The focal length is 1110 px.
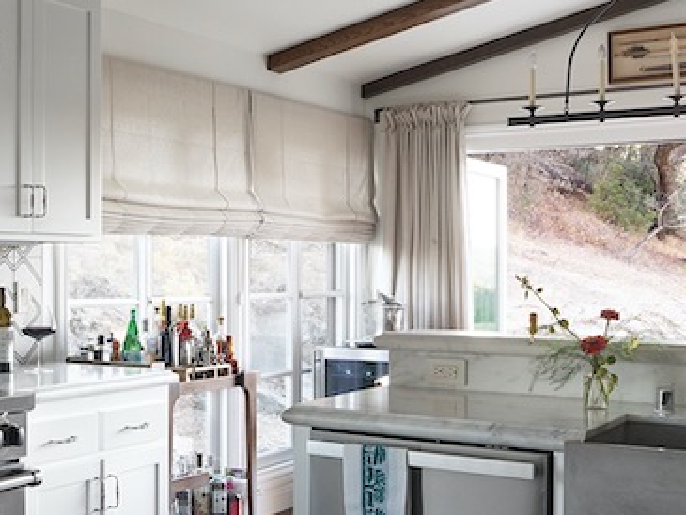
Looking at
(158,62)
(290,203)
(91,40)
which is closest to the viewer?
(91,40)

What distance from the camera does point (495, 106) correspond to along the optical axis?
657 cm

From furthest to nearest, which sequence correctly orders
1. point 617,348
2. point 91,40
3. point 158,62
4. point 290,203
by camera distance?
point 290,203 → point 158,62 → point 91,40 → point 617,348

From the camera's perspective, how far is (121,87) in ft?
15.0

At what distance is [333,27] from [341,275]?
1593mm

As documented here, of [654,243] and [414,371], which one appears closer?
[414,371]

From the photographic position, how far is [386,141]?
22.0ft

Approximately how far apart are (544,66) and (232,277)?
2.23 meters

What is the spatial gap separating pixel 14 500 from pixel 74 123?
138cm

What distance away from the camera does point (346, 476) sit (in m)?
2.88

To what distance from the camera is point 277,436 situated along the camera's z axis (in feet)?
20.0

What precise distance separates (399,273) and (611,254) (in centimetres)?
118

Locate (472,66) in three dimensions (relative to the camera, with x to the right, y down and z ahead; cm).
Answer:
(72, -110, 663)

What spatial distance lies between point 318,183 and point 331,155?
0.79ft

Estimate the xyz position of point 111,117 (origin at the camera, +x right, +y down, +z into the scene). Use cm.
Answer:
(-95, -58, 450)

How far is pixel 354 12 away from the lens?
5494 millimetres

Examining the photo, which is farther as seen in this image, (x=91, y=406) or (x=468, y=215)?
(x=468, y=215)

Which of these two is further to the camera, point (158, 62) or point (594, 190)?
point (594, 190)

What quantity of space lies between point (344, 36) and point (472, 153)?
1.34m

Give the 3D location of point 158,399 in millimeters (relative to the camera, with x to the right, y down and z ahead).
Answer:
(-665, 515, 3970)

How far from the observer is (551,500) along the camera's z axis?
273 centimetres

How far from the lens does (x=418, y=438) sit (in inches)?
113

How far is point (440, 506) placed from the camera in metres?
2.82
